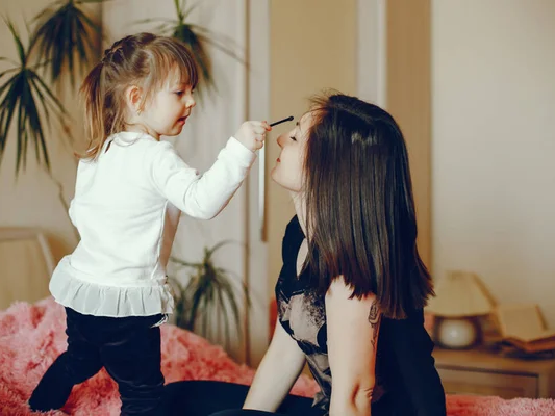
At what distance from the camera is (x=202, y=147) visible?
9.69ft

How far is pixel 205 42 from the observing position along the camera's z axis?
2910mm

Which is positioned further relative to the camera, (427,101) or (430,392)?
(427,101)

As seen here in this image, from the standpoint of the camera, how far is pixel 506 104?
10.8ft

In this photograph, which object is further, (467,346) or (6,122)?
(467,346)

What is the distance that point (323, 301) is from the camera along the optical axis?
4.42 feet

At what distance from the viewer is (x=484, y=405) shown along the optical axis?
5.70 ft

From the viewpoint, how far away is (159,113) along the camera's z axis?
1491 mm

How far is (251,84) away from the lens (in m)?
2.89

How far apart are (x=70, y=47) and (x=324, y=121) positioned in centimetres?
181

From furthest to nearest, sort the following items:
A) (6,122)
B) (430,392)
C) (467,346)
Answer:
1. (467,346)
2. (6,122)
3. (430,392)

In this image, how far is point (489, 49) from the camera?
10.9 ft

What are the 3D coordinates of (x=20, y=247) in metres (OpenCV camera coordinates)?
(-0.96, 0.15, 2.51)

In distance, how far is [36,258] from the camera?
2.57 meters

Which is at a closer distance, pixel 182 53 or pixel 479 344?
pixel 182 53

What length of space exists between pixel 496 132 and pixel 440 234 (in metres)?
0.57

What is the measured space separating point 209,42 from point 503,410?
6.32 feet

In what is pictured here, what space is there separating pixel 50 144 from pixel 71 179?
0.20 metres

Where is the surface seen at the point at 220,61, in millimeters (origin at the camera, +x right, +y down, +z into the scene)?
(-246, -628, 2899)

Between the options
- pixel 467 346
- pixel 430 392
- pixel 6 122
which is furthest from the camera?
pixel 467 346

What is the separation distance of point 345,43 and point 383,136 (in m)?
2.78

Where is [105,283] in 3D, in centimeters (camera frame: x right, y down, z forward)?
(-37, 16, 145)

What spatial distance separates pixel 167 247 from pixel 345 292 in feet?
1.56
